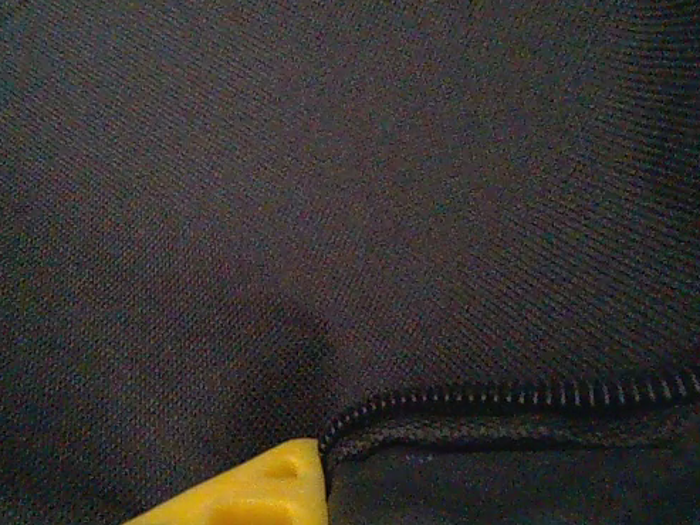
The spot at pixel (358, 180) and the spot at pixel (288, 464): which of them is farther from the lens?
The spot at pixel (358, 180).
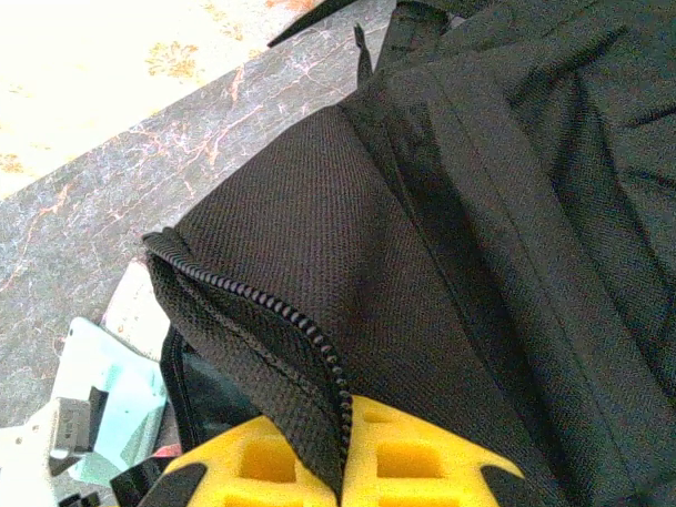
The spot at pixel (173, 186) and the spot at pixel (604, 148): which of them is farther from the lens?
The spot at pixel (173, 186).
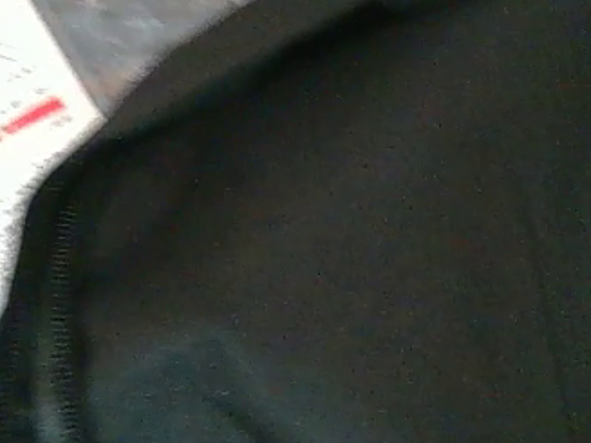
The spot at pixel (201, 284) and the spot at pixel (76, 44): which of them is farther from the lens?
The spot at pixel (76, 44).
